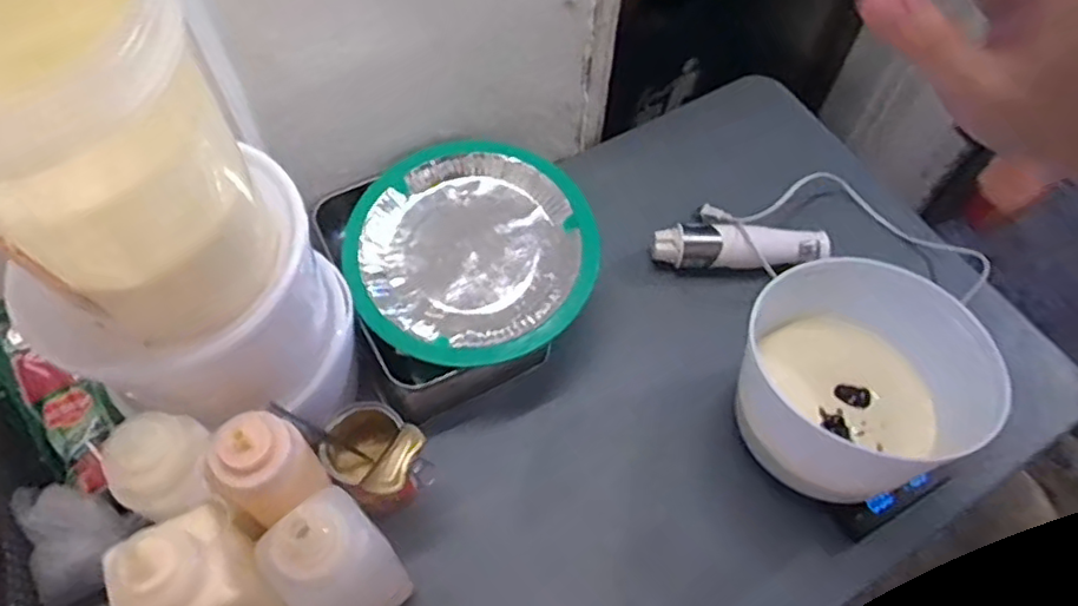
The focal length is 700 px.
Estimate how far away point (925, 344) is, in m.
0.601
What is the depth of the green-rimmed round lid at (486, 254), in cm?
71.3
